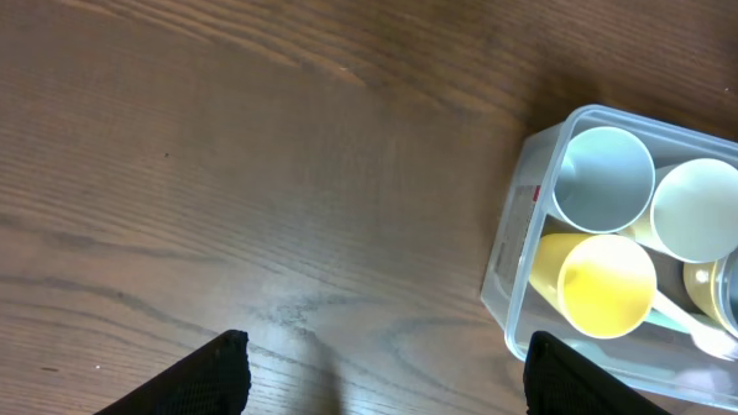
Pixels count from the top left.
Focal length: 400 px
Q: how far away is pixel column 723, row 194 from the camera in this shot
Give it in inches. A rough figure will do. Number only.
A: 11
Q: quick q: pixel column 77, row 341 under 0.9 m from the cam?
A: yes
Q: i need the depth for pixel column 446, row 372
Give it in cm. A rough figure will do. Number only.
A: 38
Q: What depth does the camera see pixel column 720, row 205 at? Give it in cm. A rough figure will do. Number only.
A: 28
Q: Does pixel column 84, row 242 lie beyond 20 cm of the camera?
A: yes
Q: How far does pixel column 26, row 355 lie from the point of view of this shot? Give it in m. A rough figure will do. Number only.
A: 0.36
